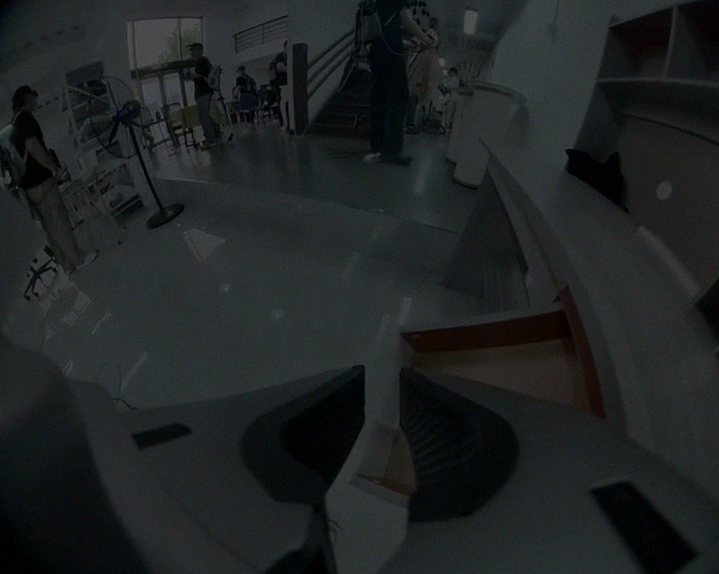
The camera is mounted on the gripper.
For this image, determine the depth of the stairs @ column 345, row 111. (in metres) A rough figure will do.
2.5 m.
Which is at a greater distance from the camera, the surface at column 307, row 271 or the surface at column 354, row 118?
It would be the surface at column 354, row 118.
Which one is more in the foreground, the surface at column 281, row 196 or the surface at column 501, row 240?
The surface at column 501, row 240 is in front.
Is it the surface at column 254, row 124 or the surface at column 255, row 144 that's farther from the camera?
The surface at column 254, row 124 sits farther back.
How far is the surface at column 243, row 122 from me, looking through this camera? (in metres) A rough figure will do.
Roughly 3.5 m from the viewpoint.
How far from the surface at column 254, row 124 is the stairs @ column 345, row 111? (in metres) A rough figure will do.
Around 2.5 m, point to point.
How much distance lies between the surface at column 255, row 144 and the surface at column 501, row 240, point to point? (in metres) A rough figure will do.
roughly 3.0 m
